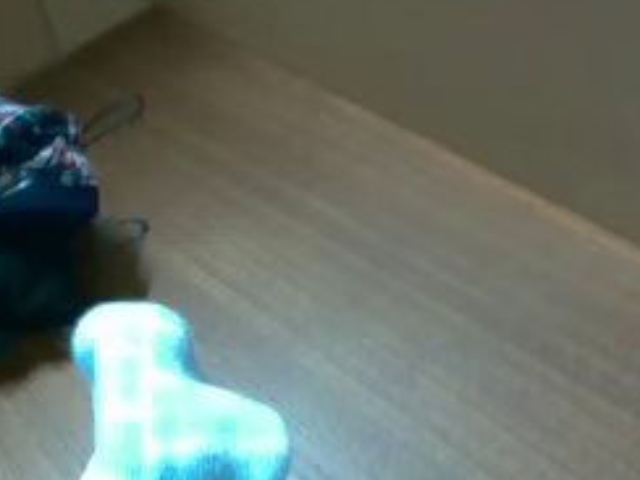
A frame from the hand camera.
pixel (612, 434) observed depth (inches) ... 17.7
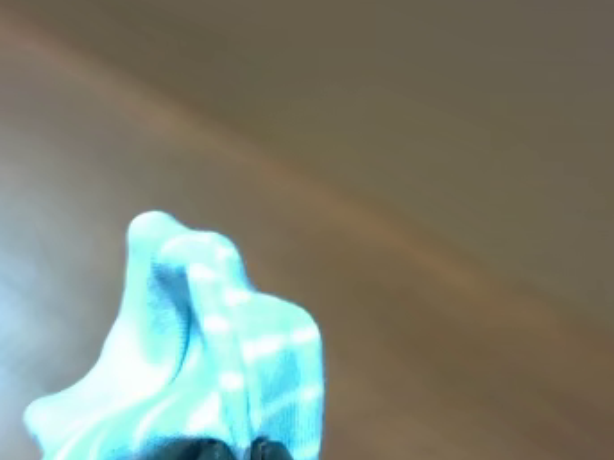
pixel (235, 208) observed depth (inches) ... 19.8
